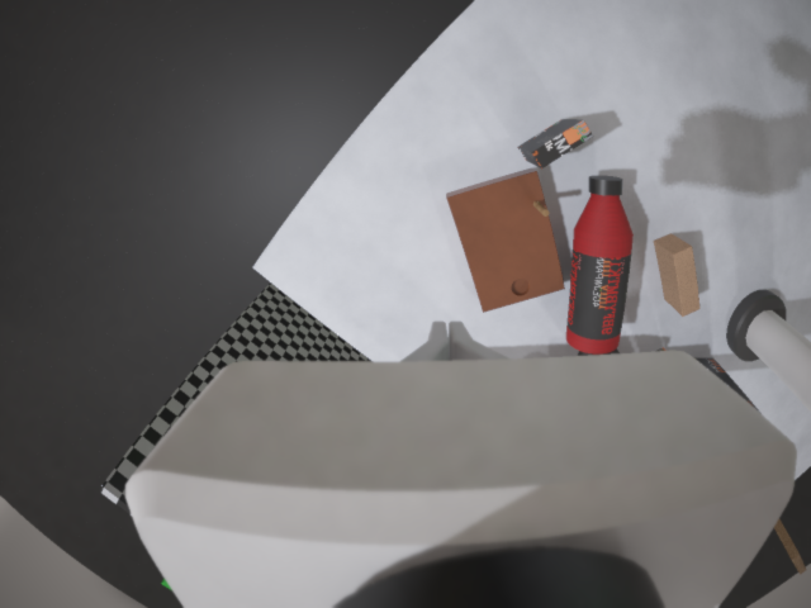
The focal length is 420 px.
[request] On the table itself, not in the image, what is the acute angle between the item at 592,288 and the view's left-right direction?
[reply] 85°.
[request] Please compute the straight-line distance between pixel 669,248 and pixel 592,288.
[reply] 9 cm.
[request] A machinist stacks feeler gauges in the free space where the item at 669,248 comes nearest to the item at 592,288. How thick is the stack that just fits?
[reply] 4 cm.
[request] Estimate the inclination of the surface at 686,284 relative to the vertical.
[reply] 89°.
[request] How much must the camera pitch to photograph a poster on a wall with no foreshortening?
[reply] 64°.
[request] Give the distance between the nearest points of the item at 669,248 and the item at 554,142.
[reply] 14 cm.
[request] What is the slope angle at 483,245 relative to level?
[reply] 0°.
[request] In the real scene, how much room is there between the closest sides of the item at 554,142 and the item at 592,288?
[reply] 4 cm.
